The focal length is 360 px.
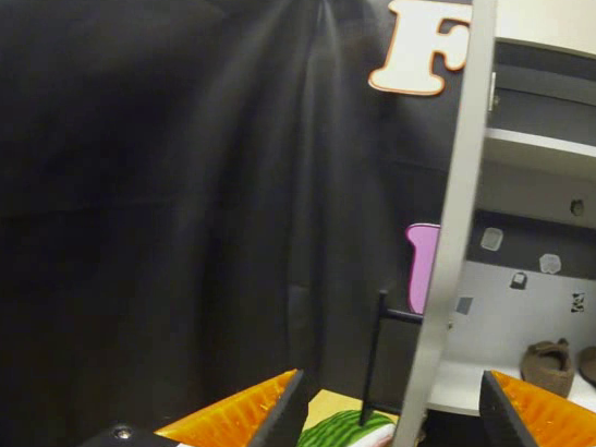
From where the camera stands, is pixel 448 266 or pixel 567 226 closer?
pixel 448 266

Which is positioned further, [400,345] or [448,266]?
[400,345]

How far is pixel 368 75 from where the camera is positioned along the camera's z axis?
2.552 feet

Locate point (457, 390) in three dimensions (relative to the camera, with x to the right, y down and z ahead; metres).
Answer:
(0.255, 0.337, 0.495)

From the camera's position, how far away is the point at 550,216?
0.536 m

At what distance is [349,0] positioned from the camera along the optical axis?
2.571ft

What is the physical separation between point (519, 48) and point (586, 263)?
1.589 ft

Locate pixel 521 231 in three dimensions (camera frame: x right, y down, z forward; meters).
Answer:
(0.424, 0.019, 0.567)

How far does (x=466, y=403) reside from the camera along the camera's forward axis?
1.481ft

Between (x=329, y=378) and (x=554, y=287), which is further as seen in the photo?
(x=329, y=378)

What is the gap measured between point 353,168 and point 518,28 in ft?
1.703

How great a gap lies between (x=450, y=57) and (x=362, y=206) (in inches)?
18.34

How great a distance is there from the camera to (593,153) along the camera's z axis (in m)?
0.334

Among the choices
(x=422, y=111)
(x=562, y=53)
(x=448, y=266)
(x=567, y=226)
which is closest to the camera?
(x=448, y=266)

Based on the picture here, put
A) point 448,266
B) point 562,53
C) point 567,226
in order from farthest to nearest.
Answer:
point 567,226, point 562,53, point 448,266

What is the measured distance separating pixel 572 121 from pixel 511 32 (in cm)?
30.3

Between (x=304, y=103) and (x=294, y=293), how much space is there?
54.1cm

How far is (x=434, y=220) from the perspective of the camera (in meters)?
0.734

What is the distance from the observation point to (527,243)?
1.844 ft

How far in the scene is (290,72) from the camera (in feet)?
2.579

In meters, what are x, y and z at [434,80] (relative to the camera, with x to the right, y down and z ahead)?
(0.298, -0.386, 0.705)

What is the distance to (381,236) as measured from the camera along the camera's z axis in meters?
0.790

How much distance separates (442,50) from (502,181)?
40.4 centimetres
